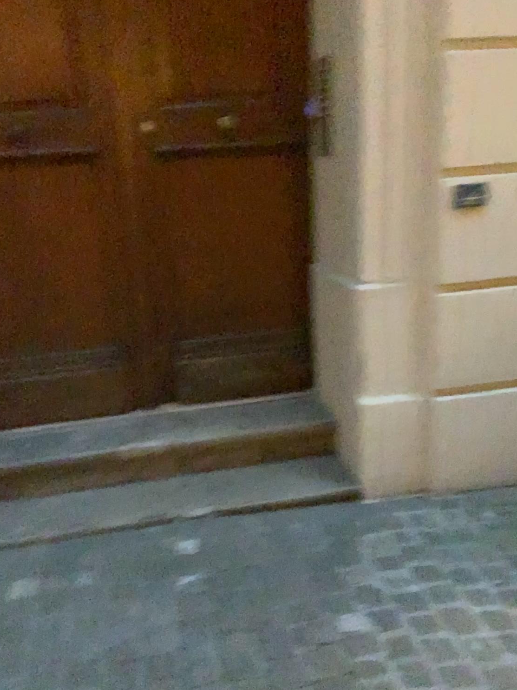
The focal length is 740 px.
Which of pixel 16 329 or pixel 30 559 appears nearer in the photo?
pixel 30 559

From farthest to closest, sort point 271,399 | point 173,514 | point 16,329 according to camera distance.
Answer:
point 271,399 > point 16,329 > point 173,514

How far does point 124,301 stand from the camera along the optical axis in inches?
114

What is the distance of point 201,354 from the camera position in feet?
9.86

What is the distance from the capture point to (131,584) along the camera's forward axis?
2.20 metres

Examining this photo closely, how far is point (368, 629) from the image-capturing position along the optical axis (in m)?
2.00

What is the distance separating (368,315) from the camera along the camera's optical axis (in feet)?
8.30

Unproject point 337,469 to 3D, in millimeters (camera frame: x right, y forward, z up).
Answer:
(298, 2819, -472)

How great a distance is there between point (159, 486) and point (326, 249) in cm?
107

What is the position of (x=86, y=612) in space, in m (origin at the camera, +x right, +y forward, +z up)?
(-0.49, 2.08, -0.75)

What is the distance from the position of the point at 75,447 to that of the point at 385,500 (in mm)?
1156

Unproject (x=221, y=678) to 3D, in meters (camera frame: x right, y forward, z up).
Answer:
(-0.09, 1.83, -0.83)

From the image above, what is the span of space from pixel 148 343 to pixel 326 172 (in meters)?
0.95

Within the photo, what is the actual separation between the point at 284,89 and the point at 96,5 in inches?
28.6

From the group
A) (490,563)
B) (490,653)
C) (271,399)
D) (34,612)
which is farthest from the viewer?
(271,399)

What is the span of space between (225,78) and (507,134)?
1032mm

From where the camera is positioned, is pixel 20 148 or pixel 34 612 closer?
pixel 34 612

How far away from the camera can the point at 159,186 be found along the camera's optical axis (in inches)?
110

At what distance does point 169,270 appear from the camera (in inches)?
114

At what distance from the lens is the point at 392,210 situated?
97.0 inches

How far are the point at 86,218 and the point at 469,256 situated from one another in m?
1.39

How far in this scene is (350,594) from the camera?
2.15 m

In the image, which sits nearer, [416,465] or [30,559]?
[30,559]
